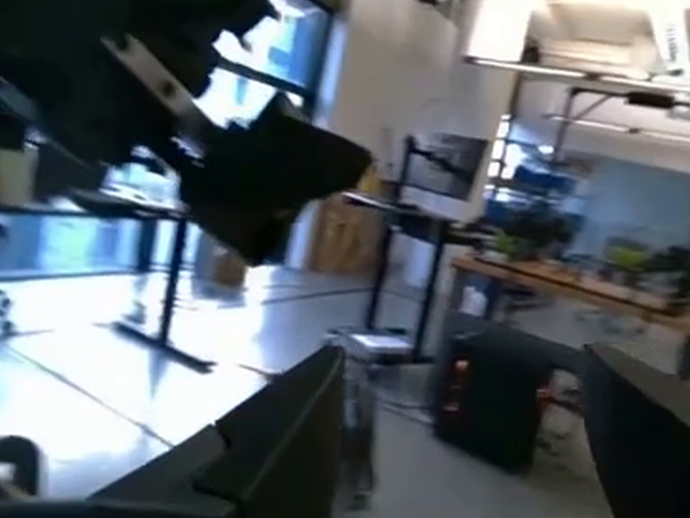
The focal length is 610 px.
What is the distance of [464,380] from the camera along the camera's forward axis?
9.472ft

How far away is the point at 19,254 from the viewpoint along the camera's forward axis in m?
3.675

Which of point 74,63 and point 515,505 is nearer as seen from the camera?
point 74,63

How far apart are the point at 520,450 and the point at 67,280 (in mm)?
2853

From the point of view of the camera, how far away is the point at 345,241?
5.478 meters

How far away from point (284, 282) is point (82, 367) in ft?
7.733

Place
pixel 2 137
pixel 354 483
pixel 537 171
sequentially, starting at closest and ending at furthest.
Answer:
pixel 2 137
pixel 354 483
pixel 537 171

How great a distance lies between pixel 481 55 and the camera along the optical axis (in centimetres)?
500.7

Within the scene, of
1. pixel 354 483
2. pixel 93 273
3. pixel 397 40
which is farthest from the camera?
pixel 397 40

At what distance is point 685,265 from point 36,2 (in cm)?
301.8

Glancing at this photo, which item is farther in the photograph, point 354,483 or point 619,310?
point 619,310

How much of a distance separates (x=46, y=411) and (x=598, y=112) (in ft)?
12.626

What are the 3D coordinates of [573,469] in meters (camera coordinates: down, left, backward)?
(0.994, -1.080, -2.768)

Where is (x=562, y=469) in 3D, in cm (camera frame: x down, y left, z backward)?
(98.2, -101.5, -274.2)

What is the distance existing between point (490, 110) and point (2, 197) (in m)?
3.973

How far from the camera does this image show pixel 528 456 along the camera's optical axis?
2.716 metres

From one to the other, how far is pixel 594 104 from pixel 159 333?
3.283m

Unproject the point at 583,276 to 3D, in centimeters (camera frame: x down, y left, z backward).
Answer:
(8.9, -118.6, -292.3)

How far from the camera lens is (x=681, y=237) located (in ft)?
13.052

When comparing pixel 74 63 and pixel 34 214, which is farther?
pixel 34 214

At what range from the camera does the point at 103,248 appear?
13.421ft

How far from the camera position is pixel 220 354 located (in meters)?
3.359

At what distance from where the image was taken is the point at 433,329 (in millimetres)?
3669
